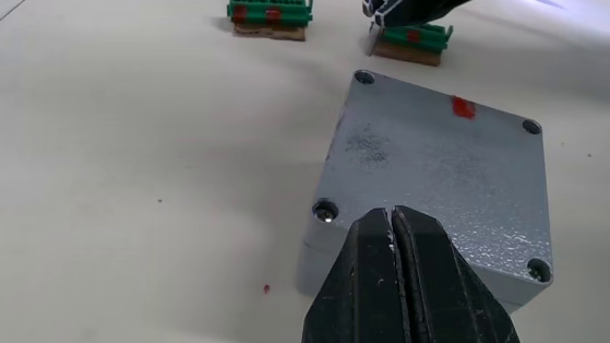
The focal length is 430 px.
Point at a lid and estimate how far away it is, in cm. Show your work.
Position in the image: (437, 160)
Edge pixels: (332, 143), (547, 207)
Size in the image = √((547 − 332)² + (207 − 143)²) = 224 px
True size ≈ 7.4 cm
Distance = focal length × true size / size in the image = 430 × 7.4 / 224 = 14.2 cm
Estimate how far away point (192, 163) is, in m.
0.18
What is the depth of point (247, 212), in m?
0.17
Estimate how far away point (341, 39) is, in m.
0.25
